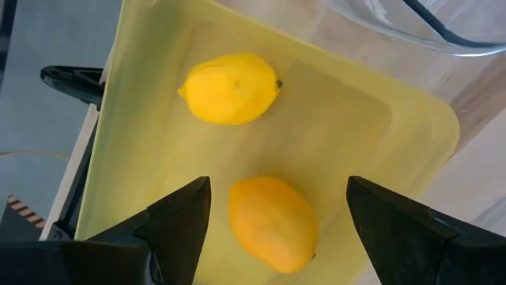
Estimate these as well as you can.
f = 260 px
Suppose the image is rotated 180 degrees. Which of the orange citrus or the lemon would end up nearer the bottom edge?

The lemon.

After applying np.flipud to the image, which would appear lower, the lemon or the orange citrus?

The lemon.

